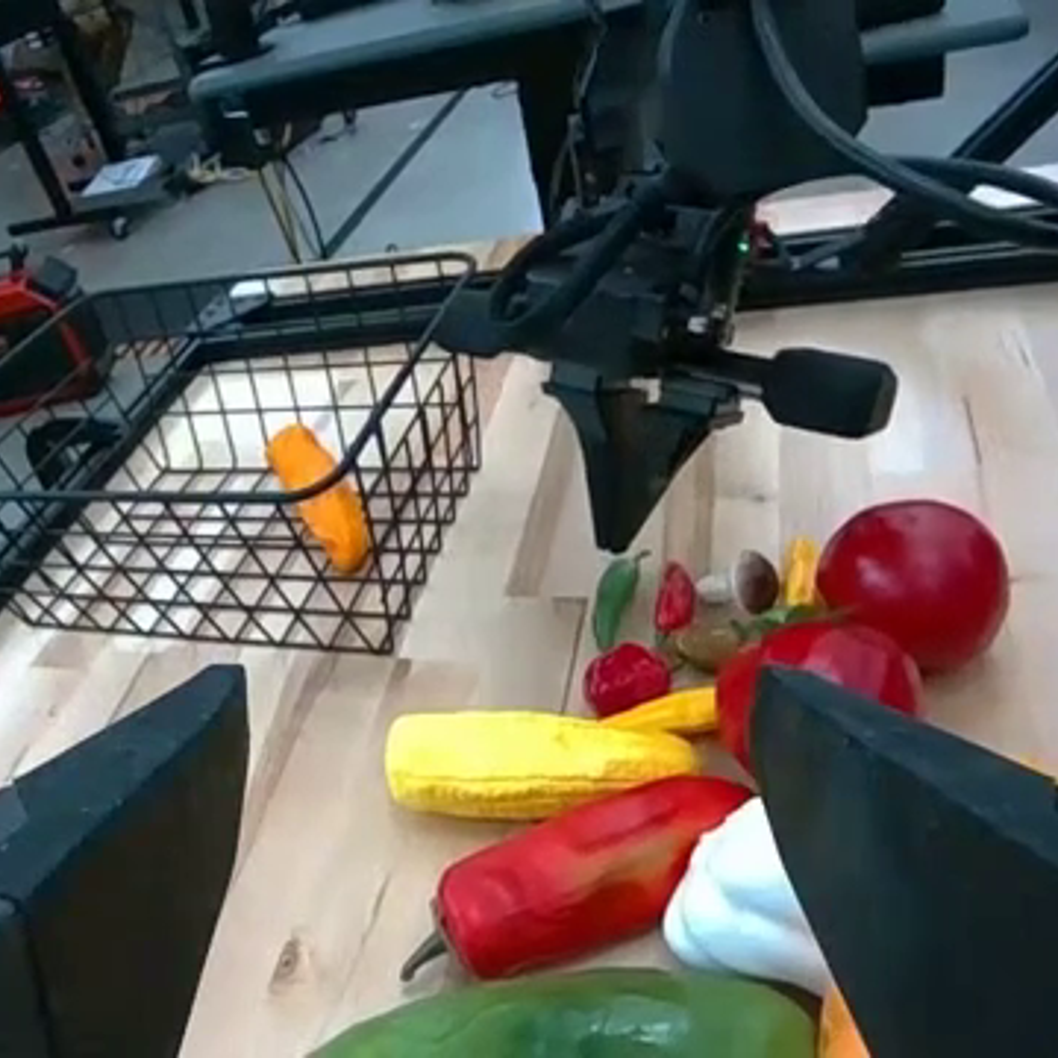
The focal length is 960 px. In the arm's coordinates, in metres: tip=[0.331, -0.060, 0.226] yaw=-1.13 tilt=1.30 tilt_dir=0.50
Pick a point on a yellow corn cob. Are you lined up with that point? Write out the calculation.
Yellow corn cob: pixel (483, 765)
Going straight down, the gripper lands: below the picture
Offset right in the picture ≈ -0.027 m
Offset up in the picture ≈ 0.164 m
Picture right, in the arm's axes = (cos(yaw), sin(yaw)) = (cos(-1.13), sin(-1.13)) = (0.427, -0.904)
Picture up, in the arm's axes = (-sin(yaw), cos(yaw)) = (0.904, 0.427)
Move = offset right × picture right + offset up × picture up = -0.027 × (0.427, -0.904) + 0.164 × (0.904, 0.427) = (0.137, 0.094) m
Target = tip + move = (0.331, -0.060) + (0.137, 0.094) = (0.468, 0.034) m
Distance to move = √(0.137² + 0.094²) = 0.166 m
Lined up (within 0.02 m)? 0.166 ≥ 0.02, so no
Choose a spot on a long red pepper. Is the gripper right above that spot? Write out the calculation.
Long red pepper: pixel (562, 891)
Going straight down, the gripper lands: below the picture
Offset right in the picture ≈ -0.004 m
Offset up in the picture ≈ 0.110 m
Picture right, in the arm's axes = (cos(yaw), sin(yaw)) = (cos(-1.13), sin(-1.13)) = (0.427, -0.904)
Picture up, in the arm's axes = (-sin(yaw), cos(yaw)) = (0.904, 0.427)
Move = offset right × picture right + offset up × picture up = -0.004 × (0.427, -0.904) + 0.110 × (0.904, 0.427) = (0.098, 0.051) m
Target = tip + move = (0.331, -0.060) + (0.098, 0.051) = (0.429, -0.009) m
Distance to move = √(0.098² + 0.051²) = 0.110 m
Lined up (within 0.02 m)? 0.110 ≥ 0.02, so no
